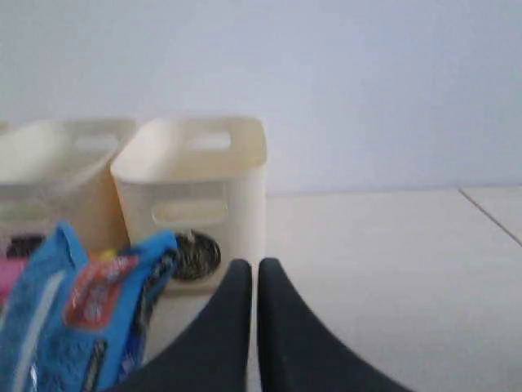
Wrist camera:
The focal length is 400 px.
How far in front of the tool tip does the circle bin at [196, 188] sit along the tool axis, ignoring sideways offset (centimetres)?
Still 29.0 cm.
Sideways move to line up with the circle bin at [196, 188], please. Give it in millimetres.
Close to 62 mm to the left.
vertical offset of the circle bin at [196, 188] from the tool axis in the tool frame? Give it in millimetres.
You'd move 84 mm down.
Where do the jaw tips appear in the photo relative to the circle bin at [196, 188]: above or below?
In the photo, the jaw tips are below the circle bin at [196, 188].
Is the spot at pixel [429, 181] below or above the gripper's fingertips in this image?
The spot at pixel [429, 181] appears above the gripper's fingertips in the image.
